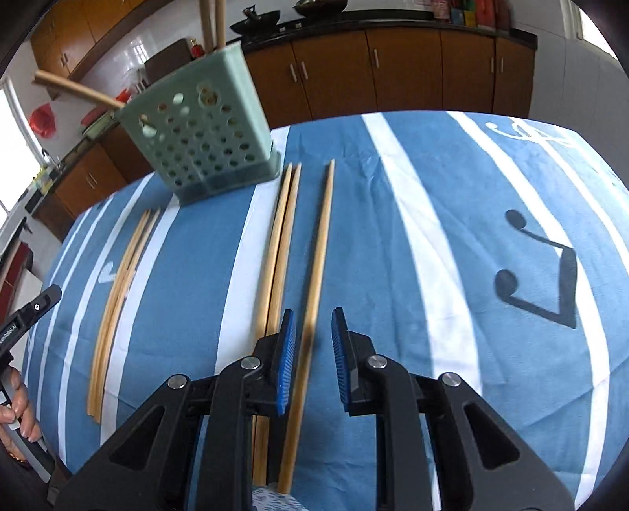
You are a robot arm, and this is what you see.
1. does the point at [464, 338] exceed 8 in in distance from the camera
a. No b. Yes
a
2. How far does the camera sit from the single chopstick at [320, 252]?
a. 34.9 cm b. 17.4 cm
b
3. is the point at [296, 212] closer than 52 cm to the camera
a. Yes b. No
a
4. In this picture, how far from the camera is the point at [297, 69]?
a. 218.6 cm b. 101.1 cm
b
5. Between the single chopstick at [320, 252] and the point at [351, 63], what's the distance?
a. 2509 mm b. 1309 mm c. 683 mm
b
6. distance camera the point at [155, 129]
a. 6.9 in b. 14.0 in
a
